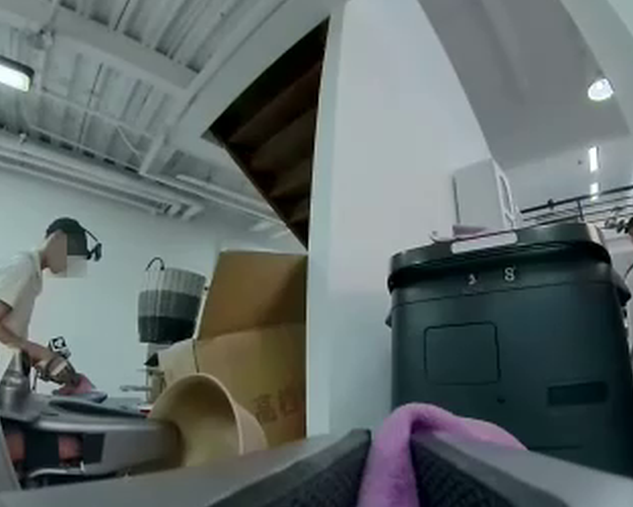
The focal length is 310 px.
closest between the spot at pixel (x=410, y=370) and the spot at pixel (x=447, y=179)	The spot at pixel (x=410, y=370)
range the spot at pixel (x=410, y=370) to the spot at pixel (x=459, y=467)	0.6 meters
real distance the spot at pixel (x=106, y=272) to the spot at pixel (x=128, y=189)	0.9 meters
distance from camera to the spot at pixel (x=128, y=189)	3.0 meters
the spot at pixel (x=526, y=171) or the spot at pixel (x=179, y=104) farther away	The spot at pixel (x=526, y=171)
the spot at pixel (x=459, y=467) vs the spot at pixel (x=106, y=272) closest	The spot at pixel (x=459, y=467)
